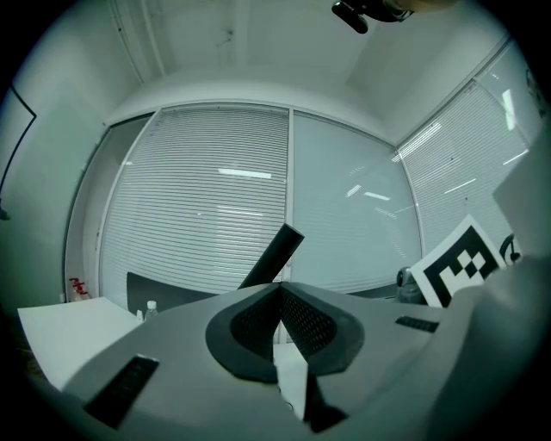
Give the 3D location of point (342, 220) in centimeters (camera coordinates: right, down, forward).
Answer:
(40.0, 0.9, 74.6)

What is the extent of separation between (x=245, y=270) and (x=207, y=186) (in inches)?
19.66

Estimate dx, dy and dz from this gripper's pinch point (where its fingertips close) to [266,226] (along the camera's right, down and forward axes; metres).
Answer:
(-0.062, -0.014, 0.562)

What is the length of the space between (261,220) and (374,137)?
144.6 cm

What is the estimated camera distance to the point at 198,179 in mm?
670

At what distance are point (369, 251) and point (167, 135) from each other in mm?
1660

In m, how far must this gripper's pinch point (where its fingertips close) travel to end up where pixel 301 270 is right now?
0.589

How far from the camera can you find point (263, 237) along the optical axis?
657 millimetres

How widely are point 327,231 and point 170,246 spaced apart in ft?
2.822

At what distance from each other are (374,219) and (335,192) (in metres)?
0.358

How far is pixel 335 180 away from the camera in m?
0.809

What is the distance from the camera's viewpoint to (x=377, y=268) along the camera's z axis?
27.91 inches

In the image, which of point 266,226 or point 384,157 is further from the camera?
point 384,157

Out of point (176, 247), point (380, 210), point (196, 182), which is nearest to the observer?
point (176, 247)

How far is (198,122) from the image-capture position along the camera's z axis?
77.3cm

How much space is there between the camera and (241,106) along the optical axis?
0.869 meters

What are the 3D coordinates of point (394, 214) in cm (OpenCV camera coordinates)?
(94.9, -3.7, 83.4)

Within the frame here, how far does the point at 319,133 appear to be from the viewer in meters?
0.904

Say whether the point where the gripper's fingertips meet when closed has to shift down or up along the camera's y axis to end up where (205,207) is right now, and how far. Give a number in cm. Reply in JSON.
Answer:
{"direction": "up", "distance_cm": 11.9}

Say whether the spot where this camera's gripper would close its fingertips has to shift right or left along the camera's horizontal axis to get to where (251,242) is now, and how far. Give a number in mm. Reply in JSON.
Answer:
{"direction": "left", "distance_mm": 134}

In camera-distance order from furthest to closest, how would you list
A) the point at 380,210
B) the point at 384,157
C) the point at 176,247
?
the point at 384,157 > the point at 380,210 > the point at 176,247

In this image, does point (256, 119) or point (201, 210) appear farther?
point (256, 119)

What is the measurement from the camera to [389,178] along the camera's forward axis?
3.022ft

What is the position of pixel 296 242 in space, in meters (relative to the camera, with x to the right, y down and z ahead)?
(0.035, 0.040, 0.224)

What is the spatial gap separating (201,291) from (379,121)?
238.0cm

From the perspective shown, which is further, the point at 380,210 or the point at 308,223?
the point at 380,210

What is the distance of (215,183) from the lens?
68.2cm
